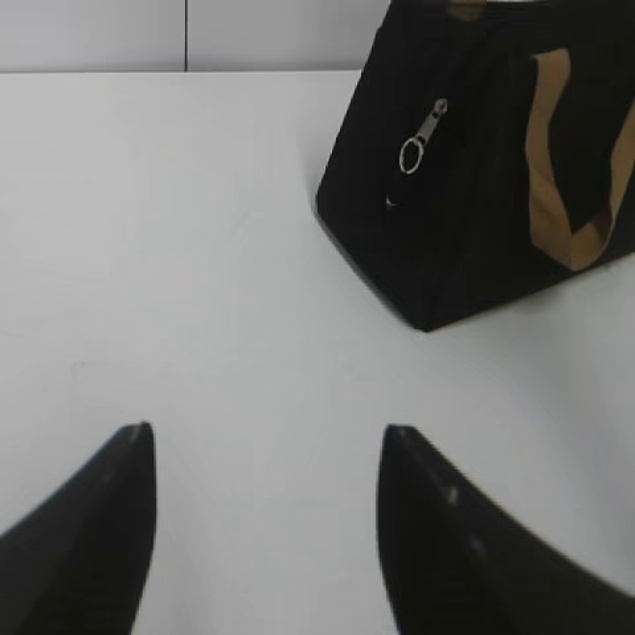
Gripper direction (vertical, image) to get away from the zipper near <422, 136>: down.
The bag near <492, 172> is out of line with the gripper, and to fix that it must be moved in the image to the left.
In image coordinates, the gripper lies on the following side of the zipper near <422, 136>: left.
